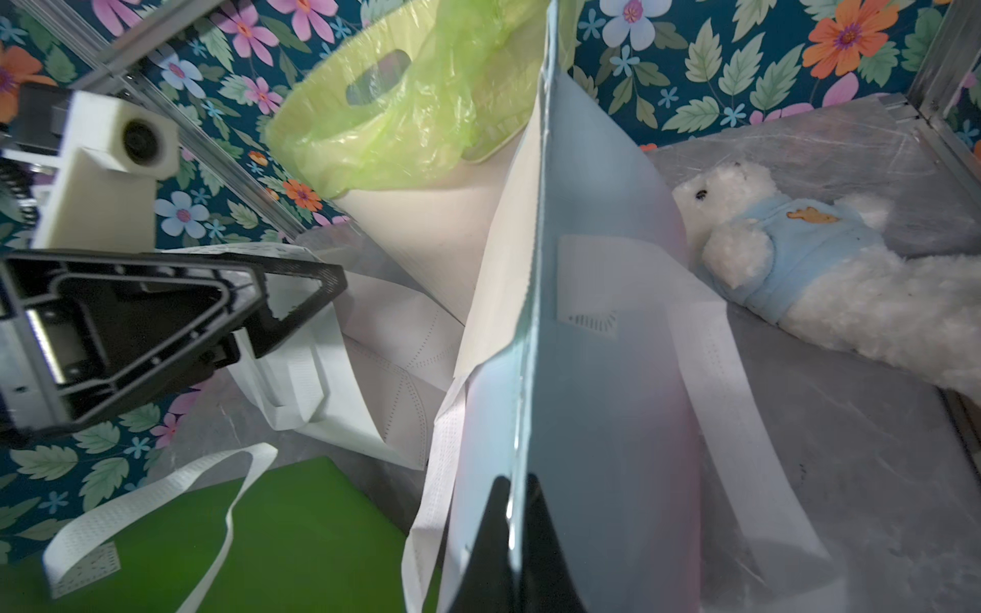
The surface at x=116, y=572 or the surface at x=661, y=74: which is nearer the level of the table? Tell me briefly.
The one that's lower is the surface at x=661, y=74.
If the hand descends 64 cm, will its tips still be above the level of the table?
no
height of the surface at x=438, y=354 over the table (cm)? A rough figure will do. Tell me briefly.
Measured up from the table, the surface at x=438, y=354 is at 6 cm.
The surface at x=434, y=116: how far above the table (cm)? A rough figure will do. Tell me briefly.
Measured up from the table, the surface at x=434, y=116 is at 29 cm.
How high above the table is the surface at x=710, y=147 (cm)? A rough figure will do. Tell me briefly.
Measured up from the table, the surface at x=710, y=147 is at 0 cm.
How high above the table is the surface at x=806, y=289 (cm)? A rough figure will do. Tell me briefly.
Relative to the table, the height of the surface at x=806, y=289 is 9 cm.
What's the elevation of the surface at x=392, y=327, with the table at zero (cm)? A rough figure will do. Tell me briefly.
The surface at x=392, y=327 is 13 cm above the table.
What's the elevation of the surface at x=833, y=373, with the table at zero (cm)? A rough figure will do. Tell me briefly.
The surface at x=833, y=373 is 0 cm above the table.
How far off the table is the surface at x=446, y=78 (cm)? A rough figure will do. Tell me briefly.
Measured up from the table, the surface at x=446, y=78 is at 30 cm.
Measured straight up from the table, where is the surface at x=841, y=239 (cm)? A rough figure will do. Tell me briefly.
Relative to the table, the height of the surface at x=841, y=239 is 10 cm.
